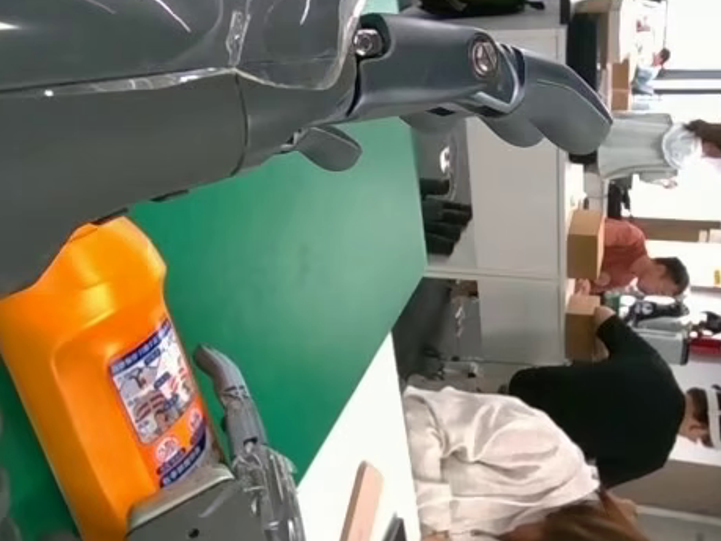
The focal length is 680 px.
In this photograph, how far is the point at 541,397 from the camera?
2.263m

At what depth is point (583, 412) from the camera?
2199 mm

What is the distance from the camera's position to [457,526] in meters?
1.059

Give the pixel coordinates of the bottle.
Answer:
(91, 362)

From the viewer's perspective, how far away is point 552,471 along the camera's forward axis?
41.01 inches
